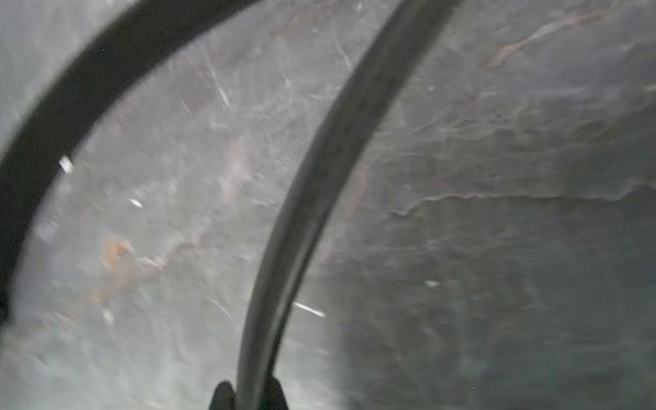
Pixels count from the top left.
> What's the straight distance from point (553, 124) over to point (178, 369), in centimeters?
14.7 centimeters
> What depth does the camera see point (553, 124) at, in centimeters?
10.1 centimeters
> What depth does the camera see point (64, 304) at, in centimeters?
17.0 centimeters
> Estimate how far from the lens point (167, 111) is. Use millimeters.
153 millimeters
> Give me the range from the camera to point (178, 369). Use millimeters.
150 millimeters
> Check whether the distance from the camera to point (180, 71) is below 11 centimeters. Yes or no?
no
